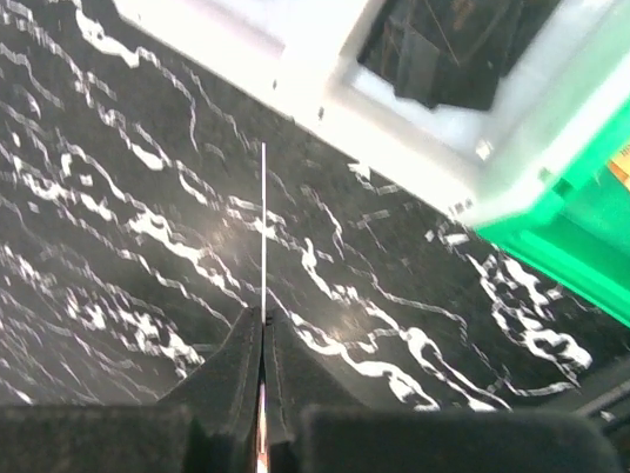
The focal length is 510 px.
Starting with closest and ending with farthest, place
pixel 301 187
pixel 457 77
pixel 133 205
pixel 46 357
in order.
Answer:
pixel 457 77 < pixel 301 187 < pixel 133 205 < pixel 46 357

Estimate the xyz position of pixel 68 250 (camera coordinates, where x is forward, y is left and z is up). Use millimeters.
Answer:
(432, 218, -12)

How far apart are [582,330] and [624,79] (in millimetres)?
191

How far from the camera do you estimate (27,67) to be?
0.36 m

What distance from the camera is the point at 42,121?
38.1 cm

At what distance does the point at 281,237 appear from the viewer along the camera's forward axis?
372 mm

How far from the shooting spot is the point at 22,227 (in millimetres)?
435

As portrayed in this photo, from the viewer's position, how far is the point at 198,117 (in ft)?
1.14

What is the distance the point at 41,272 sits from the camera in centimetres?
45.4

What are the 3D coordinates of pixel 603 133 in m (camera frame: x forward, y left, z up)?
(0.219, -0.117, 0.042)

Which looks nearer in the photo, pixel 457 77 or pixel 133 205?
pixel 457 77

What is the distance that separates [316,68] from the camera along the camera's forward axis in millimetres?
242

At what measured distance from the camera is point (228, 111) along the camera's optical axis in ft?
1.12

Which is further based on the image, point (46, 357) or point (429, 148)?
point (46, 357)

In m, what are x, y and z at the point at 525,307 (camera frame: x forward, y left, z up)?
(0.349, -0.139, -0.047)

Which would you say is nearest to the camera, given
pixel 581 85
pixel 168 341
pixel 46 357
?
pixel 581 85

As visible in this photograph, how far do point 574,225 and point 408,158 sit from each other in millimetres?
108

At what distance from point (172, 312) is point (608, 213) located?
32.7 centimetres

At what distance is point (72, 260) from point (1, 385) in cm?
24.0

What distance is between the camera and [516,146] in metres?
0.27

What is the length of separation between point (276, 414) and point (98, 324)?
44.1 cm

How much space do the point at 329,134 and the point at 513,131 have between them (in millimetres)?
102

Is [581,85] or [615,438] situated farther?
[615,438]
